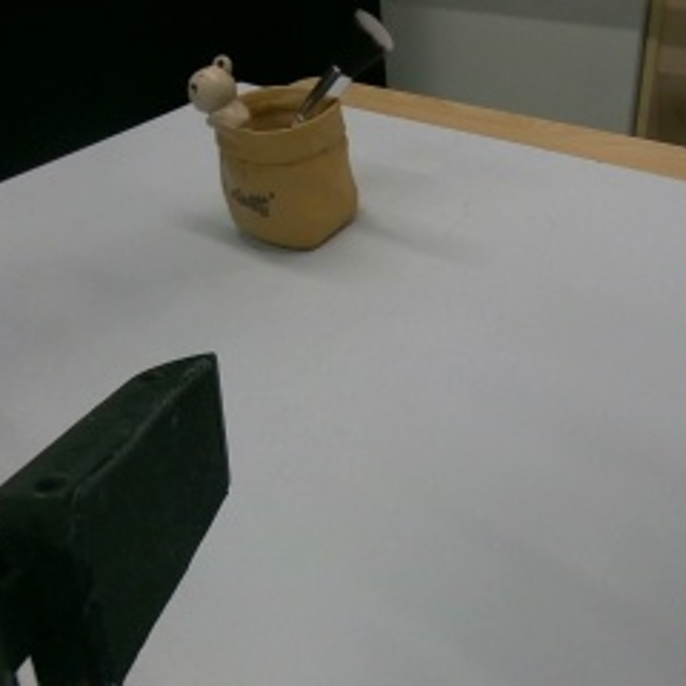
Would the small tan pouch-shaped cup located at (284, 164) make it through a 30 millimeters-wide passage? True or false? False.
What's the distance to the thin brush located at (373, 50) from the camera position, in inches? 13.3
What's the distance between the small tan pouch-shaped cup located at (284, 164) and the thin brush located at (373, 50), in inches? 3.1
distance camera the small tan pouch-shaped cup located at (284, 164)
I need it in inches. 13.7
